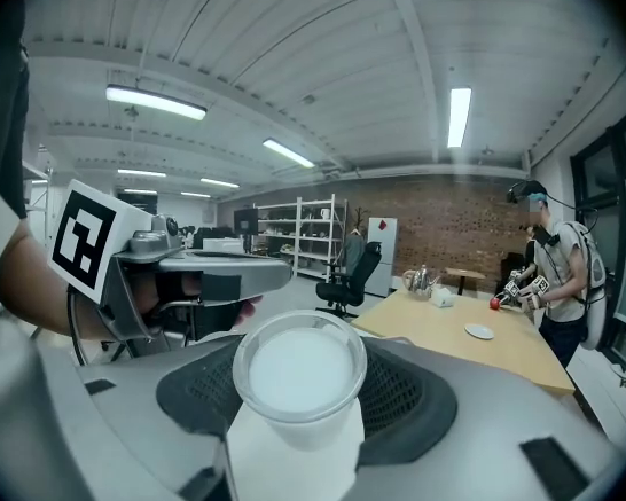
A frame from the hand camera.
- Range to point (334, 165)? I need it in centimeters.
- Close to 376.1 centimeters.
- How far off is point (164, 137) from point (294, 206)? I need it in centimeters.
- About 338.1 centimeters, straight-line.
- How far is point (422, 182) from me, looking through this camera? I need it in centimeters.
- Point (422, 182) sits about 306.6 centimeters away.
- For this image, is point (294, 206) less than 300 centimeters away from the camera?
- No
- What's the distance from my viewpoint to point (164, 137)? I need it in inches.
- The camera is 88.9 inches from point (164, 137).
